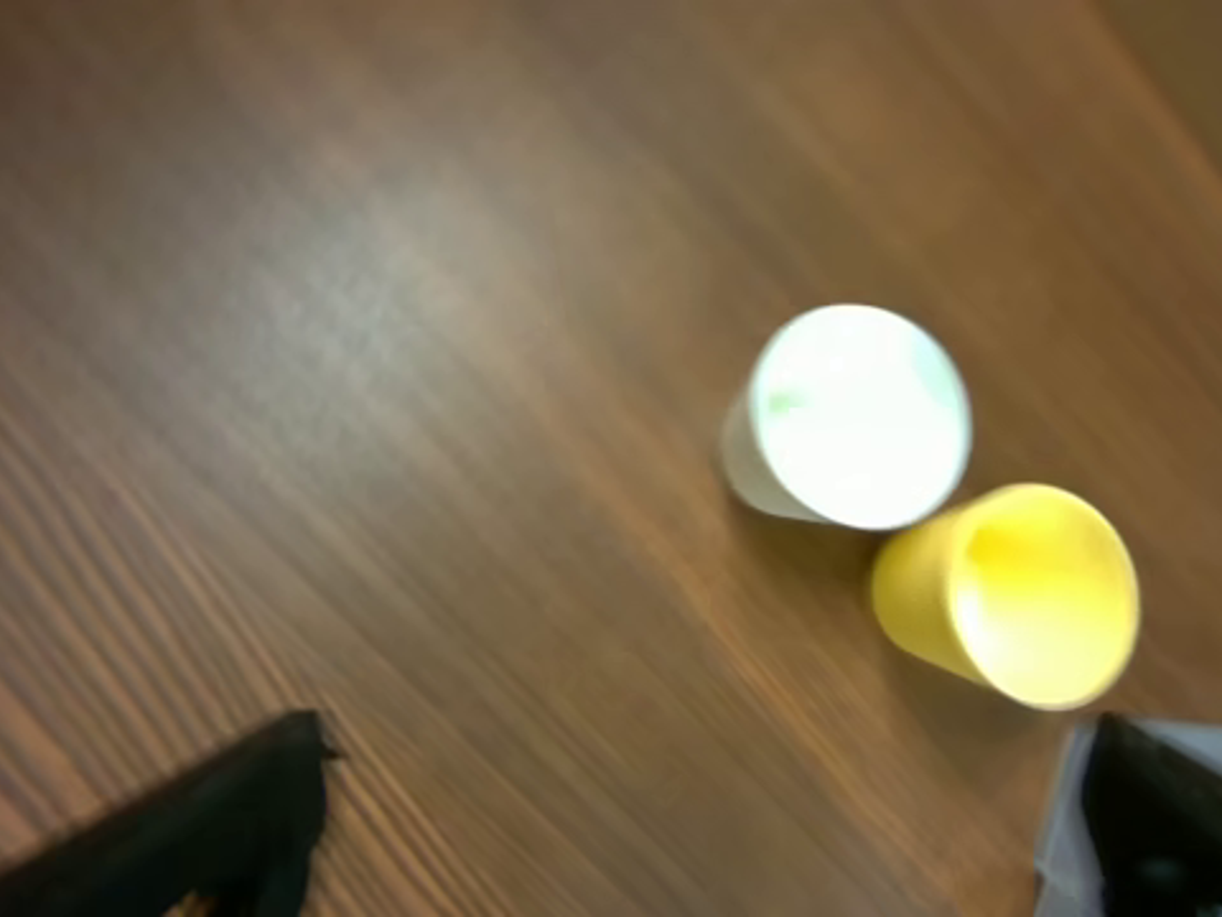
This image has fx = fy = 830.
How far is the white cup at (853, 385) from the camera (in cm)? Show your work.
True size ~ 7.7 cm
Edge pixels: (831, 523), (867, 307)
Size in pixels = sqrt((867 - 831)**2 + (523 - 307)**2) = 219 px
Depth = focal length * true size / size in pixels = 830 * 7.7 / 219 = 29.2 cm
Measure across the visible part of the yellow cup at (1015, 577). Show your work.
True size ~ 7.5 cm
Edge pixels: (970, 682), (1055, 488)
Size in pixels = sqrt((1055 - 970)**2 + (682 - 488)**2) = 212 px
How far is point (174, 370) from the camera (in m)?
0.302
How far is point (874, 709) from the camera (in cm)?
35.5
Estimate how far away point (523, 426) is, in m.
0.333
